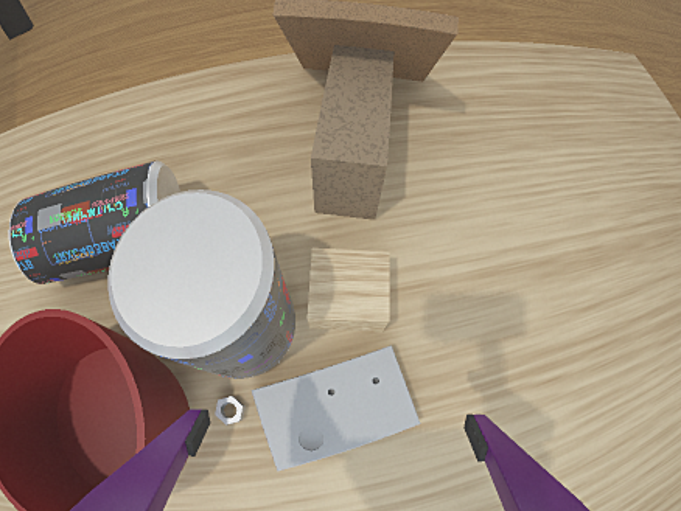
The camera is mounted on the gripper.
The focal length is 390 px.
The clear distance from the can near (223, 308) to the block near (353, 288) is 0.9 cm.
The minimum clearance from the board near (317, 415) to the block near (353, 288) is 1.2 cm.
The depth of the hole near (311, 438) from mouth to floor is 0.4 cm.
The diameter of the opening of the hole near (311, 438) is 1.4 cm.
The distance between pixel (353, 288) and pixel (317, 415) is 7.8 cm.
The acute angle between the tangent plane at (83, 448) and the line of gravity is 90 degrees.
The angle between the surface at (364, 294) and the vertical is 90 degrees.
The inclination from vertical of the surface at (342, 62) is 90 degrees.
